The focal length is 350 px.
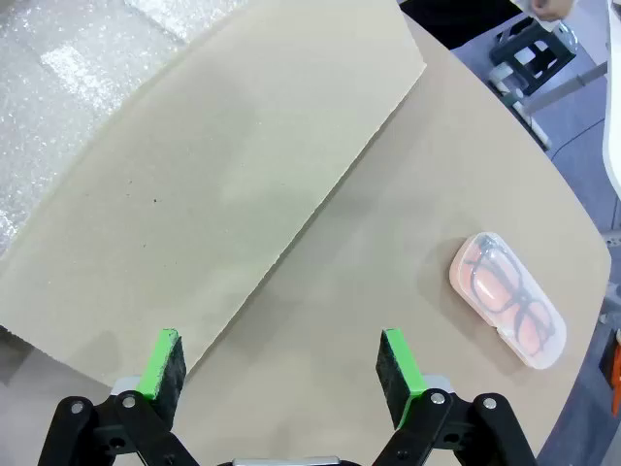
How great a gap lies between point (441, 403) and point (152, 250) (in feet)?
0.475

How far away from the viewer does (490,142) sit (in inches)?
12.41

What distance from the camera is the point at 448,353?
270mm

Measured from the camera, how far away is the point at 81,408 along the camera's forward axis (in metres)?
0.076

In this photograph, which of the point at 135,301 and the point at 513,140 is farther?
the point at 513,140

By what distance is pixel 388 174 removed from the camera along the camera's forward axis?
276 mm

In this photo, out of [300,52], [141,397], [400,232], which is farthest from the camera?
[400,232]

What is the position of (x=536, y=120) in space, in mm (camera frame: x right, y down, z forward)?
(1280, -676, 1638)

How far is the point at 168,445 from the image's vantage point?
7.0cm

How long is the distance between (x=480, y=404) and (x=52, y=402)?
0.877ft

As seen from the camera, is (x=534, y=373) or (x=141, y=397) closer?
(x=141, y=397)

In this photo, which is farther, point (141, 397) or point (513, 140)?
point (513, 140)

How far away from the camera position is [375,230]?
266 mm

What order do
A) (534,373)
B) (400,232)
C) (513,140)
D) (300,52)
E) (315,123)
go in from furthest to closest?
1. (513,140)
2. (534,373)
3. (400,232)
4. (315,123)
5. (300,52)

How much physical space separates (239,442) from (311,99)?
0.236 metres

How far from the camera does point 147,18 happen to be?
0.232 meters

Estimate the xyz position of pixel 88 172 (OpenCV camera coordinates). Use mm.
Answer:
(-99, -30, 133)

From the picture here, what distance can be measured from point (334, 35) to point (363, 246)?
0.151m

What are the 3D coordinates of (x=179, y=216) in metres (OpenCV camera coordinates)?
(-0.066, -0.012, 0.169)

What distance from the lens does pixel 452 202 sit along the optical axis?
29.0 centimetres

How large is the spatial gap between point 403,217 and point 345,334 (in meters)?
0.102

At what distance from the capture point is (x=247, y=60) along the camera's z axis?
0.169 metres

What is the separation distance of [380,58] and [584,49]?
348.1 cm
